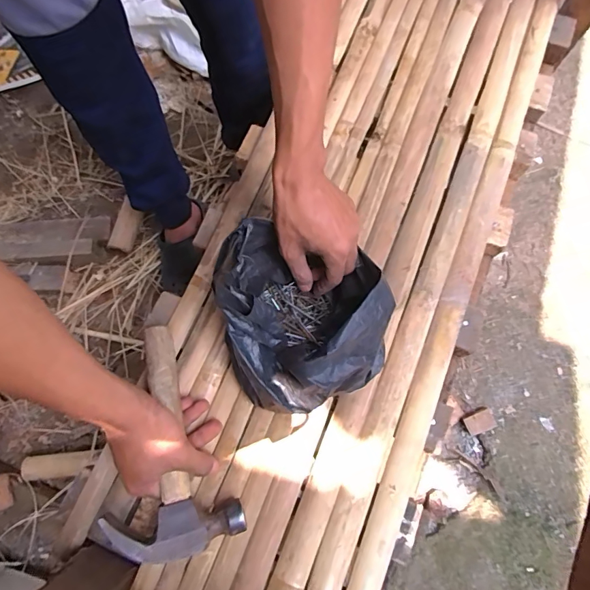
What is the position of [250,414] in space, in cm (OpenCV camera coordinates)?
(-4.8, 12.9, 45.6)

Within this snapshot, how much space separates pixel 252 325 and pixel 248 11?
1.382 ft

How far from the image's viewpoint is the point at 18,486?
0.811 meters

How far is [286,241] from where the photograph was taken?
411mm

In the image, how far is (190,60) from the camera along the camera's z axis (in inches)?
43.92

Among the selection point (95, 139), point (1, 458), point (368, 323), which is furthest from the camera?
point (1, 458)

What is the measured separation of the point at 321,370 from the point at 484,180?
0.328 metres

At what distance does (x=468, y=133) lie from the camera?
542mm

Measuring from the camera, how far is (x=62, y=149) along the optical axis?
3.651ft

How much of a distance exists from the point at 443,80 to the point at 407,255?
256 mm

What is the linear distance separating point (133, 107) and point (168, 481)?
57.5 centimetres

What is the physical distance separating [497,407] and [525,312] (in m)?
0.224

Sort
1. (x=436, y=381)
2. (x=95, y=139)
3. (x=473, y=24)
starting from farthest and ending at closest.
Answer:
(x=95, y=139) > (x=473, y=24) > (x=436, y=381)

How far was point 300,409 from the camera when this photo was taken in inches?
16.20

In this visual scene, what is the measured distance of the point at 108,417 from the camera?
348 mm

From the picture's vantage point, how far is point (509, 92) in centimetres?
55.4

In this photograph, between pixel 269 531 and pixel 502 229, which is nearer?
pixel 269 531

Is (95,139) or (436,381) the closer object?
(436,381)

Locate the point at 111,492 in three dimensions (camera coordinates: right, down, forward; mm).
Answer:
(-189, 204, 434)

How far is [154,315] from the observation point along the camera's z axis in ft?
1.596

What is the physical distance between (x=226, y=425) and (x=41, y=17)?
51.3cm

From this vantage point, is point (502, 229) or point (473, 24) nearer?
point (502, 229)

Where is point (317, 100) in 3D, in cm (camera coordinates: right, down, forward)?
(1.8, -16.2, 35.2)
